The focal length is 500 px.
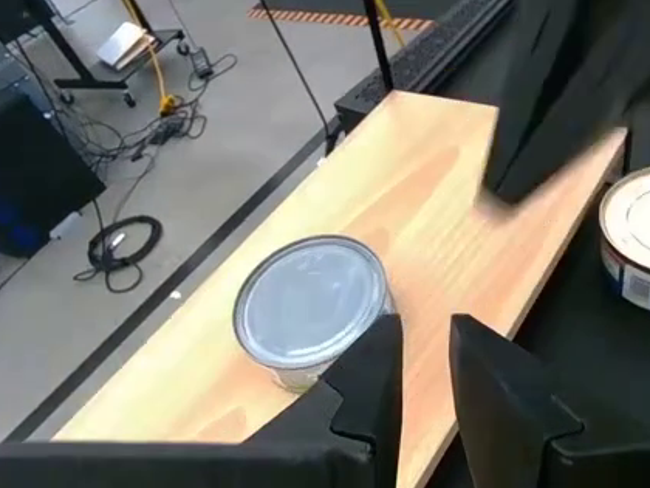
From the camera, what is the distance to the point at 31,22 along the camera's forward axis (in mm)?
2592

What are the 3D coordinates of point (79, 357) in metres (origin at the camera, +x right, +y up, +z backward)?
(-0.767, -0.357, -1.644)

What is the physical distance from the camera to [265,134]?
2204 millimetres

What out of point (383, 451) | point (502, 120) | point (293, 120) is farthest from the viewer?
point (293, 120)

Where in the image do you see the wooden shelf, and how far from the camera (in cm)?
(455, 226), 31.2 cm

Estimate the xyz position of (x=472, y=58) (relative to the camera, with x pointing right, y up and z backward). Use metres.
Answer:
(0.154, 0.193, -0.512)

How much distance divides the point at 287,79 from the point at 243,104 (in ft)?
0.805

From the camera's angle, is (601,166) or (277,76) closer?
(601,166)

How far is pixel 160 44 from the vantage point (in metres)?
2.989

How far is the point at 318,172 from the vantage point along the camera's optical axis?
0.392m

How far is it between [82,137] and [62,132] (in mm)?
395

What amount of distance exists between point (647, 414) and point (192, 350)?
0.852ft

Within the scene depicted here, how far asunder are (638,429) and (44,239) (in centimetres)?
239.2

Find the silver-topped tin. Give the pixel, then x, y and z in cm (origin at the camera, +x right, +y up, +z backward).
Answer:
[313,301], at (-0.6, -3.0, -26.6)

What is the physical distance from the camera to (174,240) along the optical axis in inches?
74.53

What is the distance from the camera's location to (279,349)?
10.00 inches

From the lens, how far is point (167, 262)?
1.819m

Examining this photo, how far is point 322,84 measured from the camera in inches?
91.91

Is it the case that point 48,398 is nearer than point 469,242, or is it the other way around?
point 469,242
